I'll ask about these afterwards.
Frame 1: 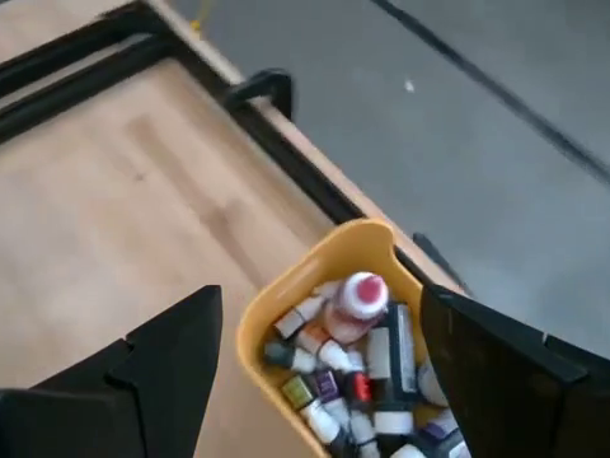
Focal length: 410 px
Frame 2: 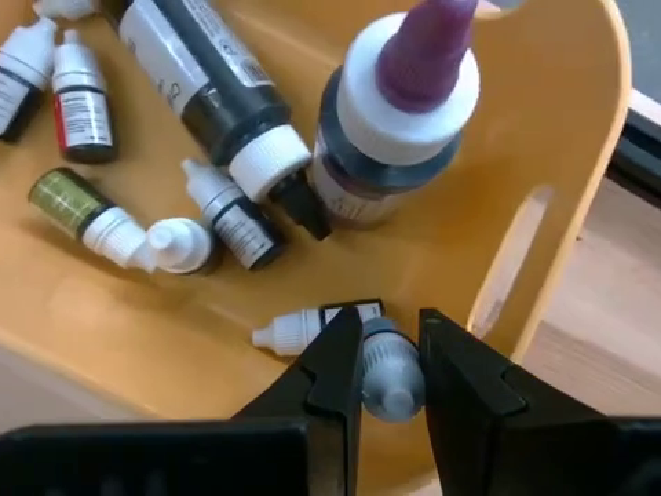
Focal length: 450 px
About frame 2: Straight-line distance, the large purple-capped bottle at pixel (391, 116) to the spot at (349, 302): 10.0 cm.
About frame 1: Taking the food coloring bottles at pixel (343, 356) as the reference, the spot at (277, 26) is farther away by 141.6 cm.
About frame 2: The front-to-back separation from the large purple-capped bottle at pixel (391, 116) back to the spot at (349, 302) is 8.8 cm.
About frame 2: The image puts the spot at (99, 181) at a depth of 17.4 cm.
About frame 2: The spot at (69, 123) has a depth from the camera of 15.8 cm.
